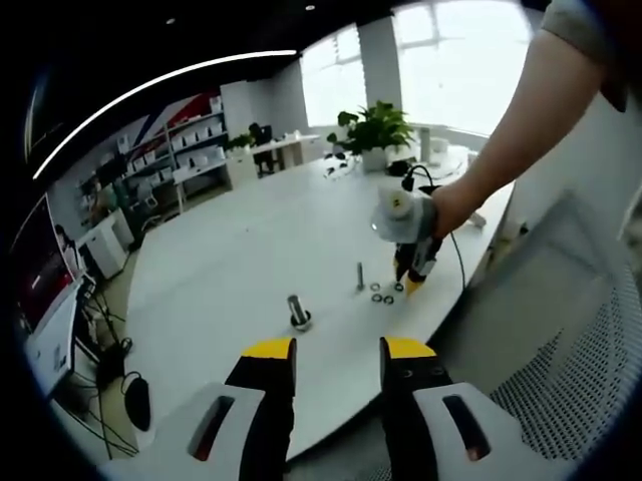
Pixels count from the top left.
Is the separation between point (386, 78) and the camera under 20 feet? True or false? True
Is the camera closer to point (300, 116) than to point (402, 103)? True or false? False
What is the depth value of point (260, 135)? ~11.0 feet
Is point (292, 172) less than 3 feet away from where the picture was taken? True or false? False
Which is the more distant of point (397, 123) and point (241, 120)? Point (241, 120)
